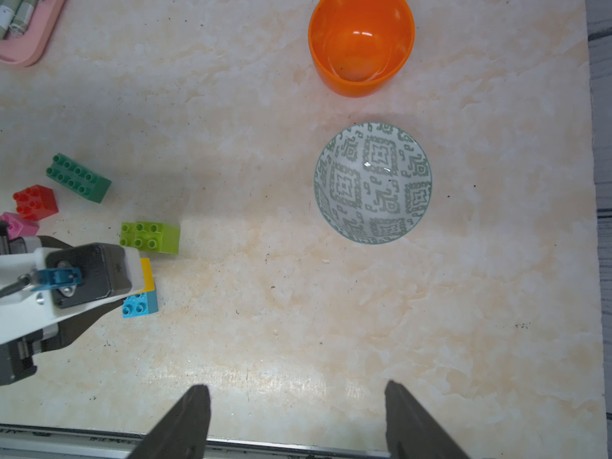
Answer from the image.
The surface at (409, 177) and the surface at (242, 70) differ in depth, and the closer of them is the surface at (409, 177).
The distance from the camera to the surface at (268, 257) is 12.1 inches.
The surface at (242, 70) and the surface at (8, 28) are 12.4 inches apart.
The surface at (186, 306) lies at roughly 11.9 inches from the camera.
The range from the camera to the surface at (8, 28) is 13.4 inches.
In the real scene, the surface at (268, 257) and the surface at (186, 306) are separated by 4.5 inches, point to point.
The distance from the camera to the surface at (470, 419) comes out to 11.0 inches.
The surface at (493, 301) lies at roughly 11.6 inches from the camera.
